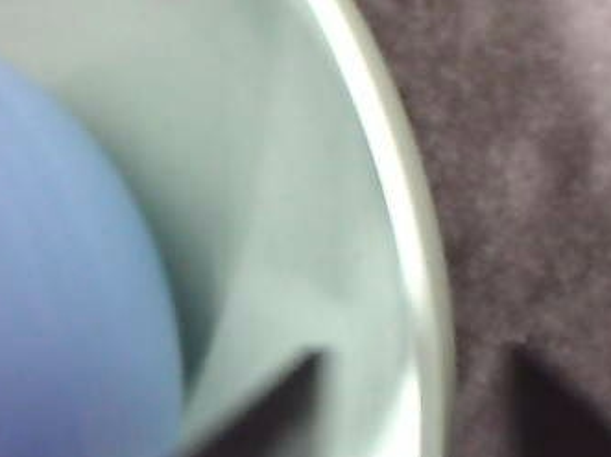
I need to know which is nearer the camera, the spot at pixel (80, 456) or the spot at pixel (342, 448). Answer: spot at pixel (80, 456)
Which has the larger distance to the camera, the spot at pixel (198, 306) or the spot at pixel (595, 205)? Answer: spot at pixel (198, 306)
The spot at pixel (211, 100) is how far from the camera in inches? No need to be exact. Just the number. Answer: 5
What's the 3D distance the spot at pixel (595, 205) to the spot at pixel (65, 113) in inches? No need to be exact. Just the number. Answer: 3
